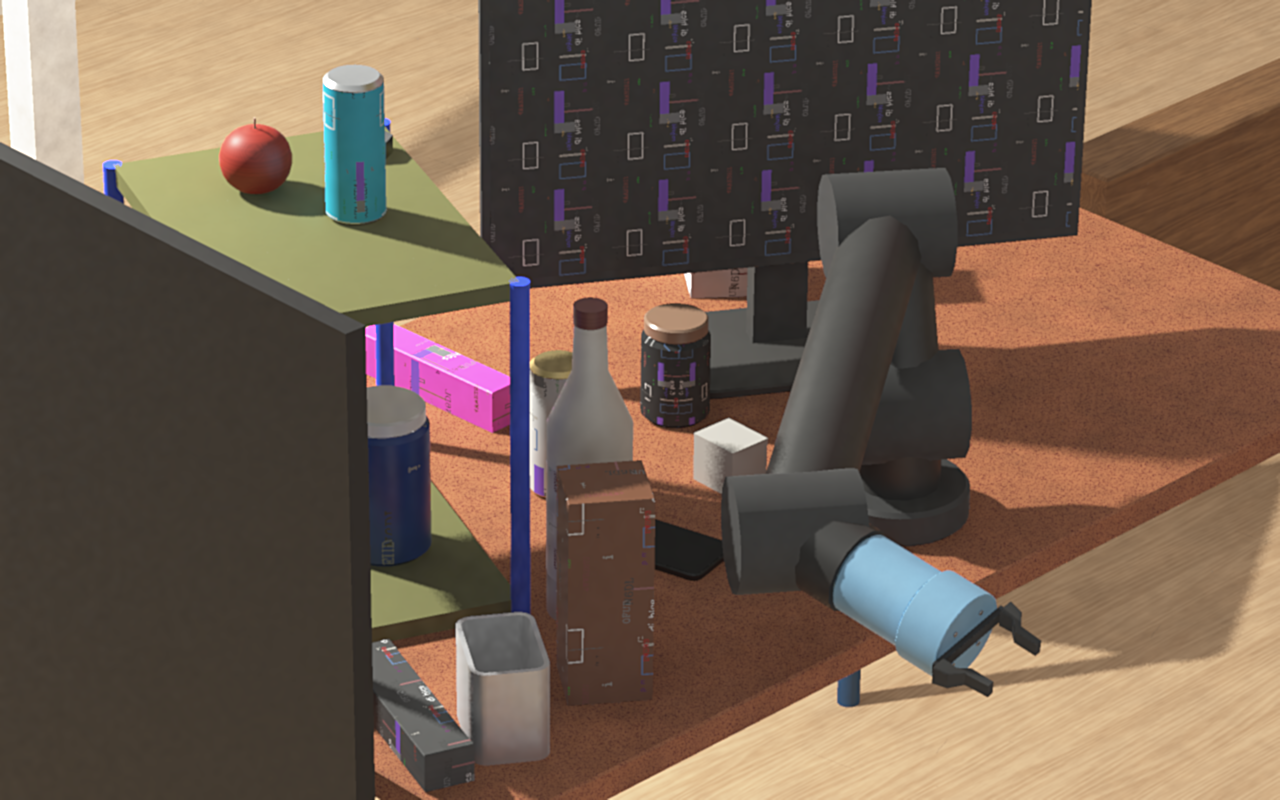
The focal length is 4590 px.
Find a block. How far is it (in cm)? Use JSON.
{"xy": [727, 453], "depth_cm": 424.7}
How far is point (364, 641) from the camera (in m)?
3.559
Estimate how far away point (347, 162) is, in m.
3.979
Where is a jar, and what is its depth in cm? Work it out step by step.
Position in the image: (398, 475)
Edge pixels: (398, 387), (401, 564)
Span in pixels = sqrt((401 - 398)^2 + (564 - 387)^2) = 177 px
Actual span: about 15.9 cm
Depth = focal length * actual span / span in pixels = 4590 * 15.9 / 177 = 412.3 cm
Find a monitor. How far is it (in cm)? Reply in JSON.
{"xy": [754, 134], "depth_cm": 440.6}
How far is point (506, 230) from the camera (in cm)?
439.1
